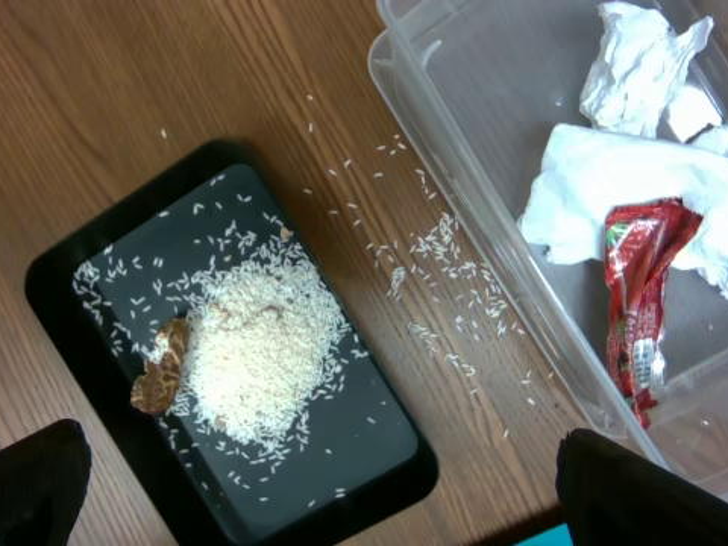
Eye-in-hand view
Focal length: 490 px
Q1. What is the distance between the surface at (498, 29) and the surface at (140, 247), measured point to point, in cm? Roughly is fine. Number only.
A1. 29

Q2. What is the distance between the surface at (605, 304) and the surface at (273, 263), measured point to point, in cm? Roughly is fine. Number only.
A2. 23

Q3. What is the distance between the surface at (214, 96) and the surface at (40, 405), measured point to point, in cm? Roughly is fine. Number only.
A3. 27

